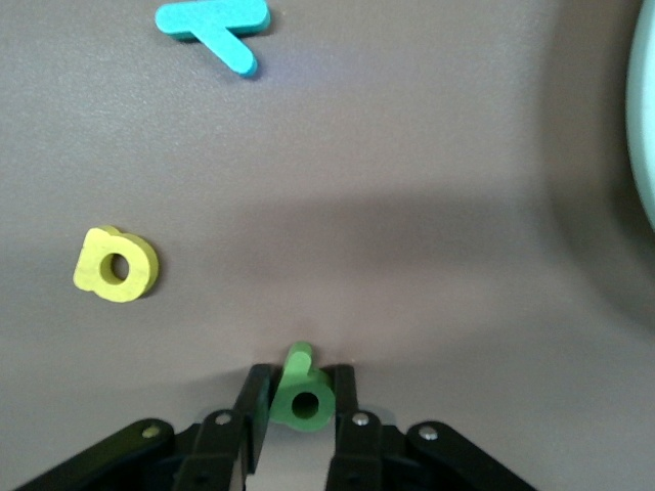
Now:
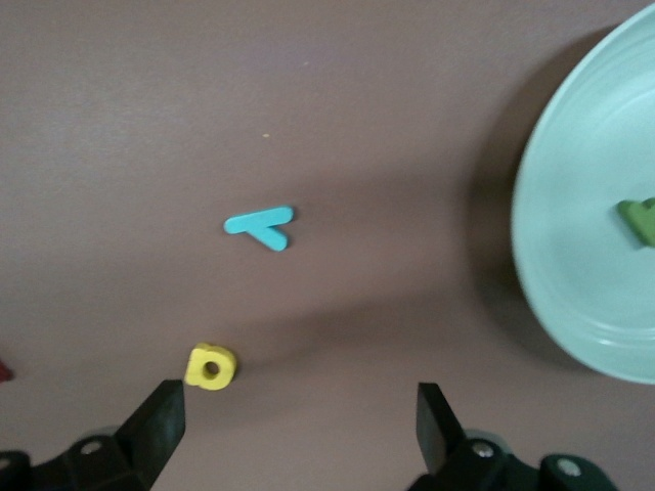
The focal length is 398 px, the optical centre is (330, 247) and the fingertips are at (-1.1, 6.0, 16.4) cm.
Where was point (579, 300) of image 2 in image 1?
out of view
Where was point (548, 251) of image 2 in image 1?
out of view
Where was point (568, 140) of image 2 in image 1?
out of view
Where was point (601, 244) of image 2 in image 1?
out of view
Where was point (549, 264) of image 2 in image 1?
out of view
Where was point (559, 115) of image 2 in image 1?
out of view
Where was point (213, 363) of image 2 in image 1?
[120, 258]
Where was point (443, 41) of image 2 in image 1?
out of view
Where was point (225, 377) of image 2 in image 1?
[137, 284]
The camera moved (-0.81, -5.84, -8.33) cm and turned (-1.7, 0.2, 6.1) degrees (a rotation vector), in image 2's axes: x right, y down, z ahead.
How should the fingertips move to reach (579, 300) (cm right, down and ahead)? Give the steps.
Match in image 1: out of view, so can't triangulate
Estimated depth ≈ 22.2 cm
Right of the camera ≈ 14.1 cm
Down from the camera ≈ 3.0 cm
From the fingertips = (right, down, depth) - fingertips = (14.1, 3.0, 22.2) - (-1.1, 6.0, 16.4) = (15.2, -3.0, 5.8) cm
Between the fingers? no
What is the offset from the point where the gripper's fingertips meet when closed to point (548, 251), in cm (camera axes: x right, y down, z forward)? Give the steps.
Match in image 1: out of view, so can't triangulate
Estimated depth ≈ 21.3 cm
Right of the camera = (x - centre x) × depth / focal length = (548 - 330) × 21.3 / 398 = 11.7 cm
Down from the camera = (y - centre y) × depth / focal length = (251 - 247) × 21.3 / 398 = 0.2 cm
From the fingertips = (right, down, depth) - fingertips = (11.7, 0.2, 21.3) - (-1.1, 6.0, 16.4) = (12.8, -5.8, 4.9) cm
Between the fingers? no
